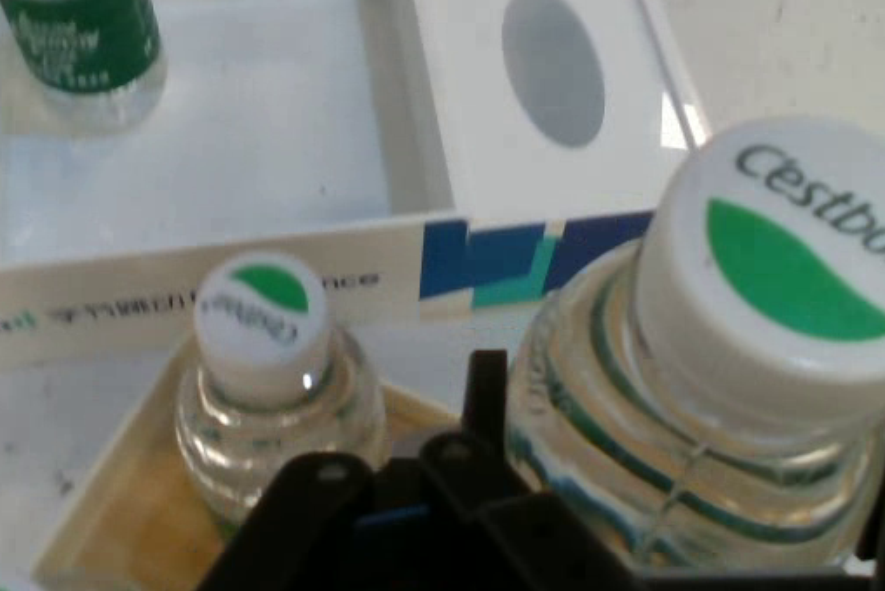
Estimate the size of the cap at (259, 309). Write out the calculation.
Real span ≈ 3.7 cm
Edges: (250, 253), (275, 404)
Apparent span = √((275 - 250)² + (404 - 253)²) = 153 px
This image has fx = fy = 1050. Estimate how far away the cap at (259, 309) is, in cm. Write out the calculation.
Depth = focal length · real span / apparent span = 1050 · 3.7 / 153 = 25.4 cm
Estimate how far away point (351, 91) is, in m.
0.521
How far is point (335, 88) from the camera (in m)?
0.522
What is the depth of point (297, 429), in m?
0.268
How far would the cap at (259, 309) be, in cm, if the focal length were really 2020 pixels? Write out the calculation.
Depth = focal length · real span / apparent span = 2020 · 3.7 / 153 = 48.8 cm
